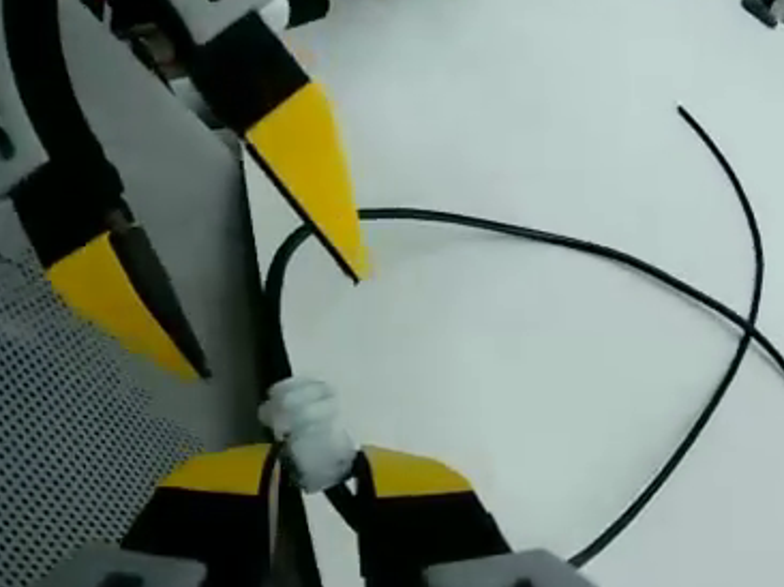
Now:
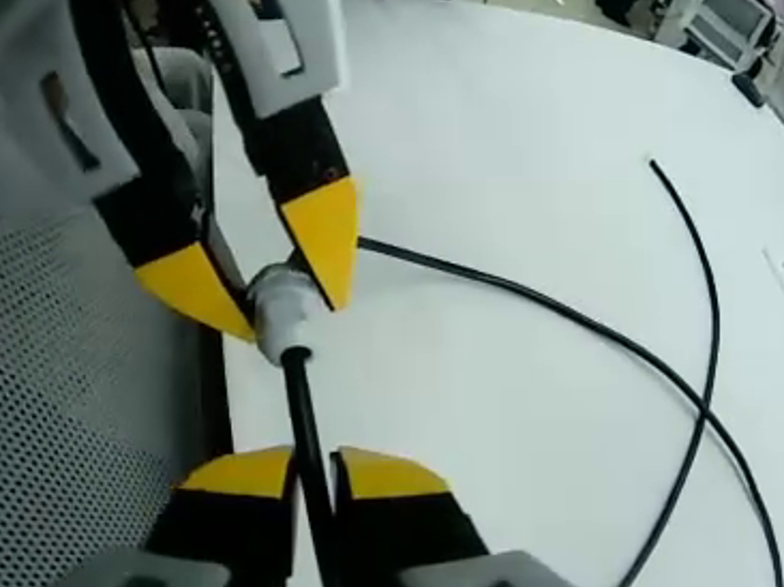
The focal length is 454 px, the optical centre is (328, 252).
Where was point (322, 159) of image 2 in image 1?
moved
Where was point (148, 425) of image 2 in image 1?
[211, 403]
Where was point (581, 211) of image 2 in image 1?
[597, 155]
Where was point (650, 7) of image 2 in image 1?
out of view
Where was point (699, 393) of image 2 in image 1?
[743, 315]
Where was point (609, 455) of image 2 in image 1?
[651, 385]
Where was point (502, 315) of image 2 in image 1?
[527, 263]
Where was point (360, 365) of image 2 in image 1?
[397, 325]
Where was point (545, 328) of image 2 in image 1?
[571, 270]
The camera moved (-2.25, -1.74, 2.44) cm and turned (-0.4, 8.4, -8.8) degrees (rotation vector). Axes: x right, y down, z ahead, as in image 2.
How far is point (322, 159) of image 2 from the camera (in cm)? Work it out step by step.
Same point in image 1: it moved, so can't triangulate
Depth ≈ 11.0 cm
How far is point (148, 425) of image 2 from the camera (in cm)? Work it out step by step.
Same point in image 1: (211, 403)
Lens distortion: too large to triangulate
Depth ≈ 20.9 cm
